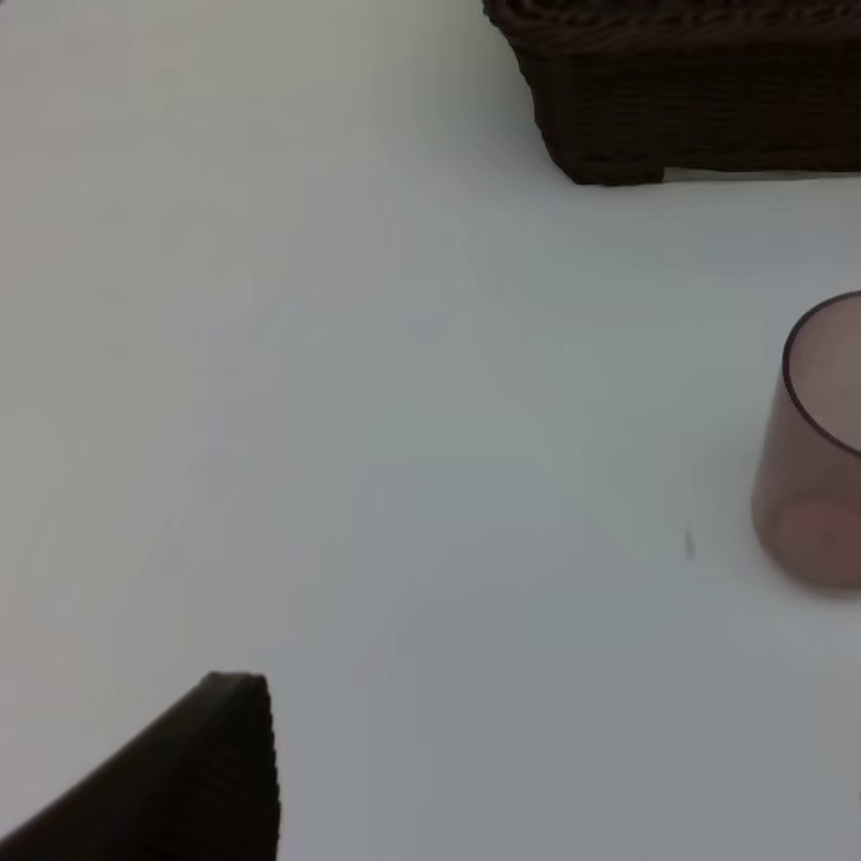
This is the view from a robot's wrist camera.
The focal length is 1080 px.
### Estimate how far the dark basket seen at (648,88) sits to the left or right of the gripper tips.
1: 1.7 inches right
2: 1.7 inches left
1

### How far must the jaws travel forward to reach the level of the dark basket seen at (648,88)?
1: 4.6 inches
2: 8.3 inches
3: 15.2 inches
3

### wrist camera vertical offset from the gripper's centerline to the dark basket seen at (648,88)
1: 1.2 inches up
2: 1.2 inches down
1

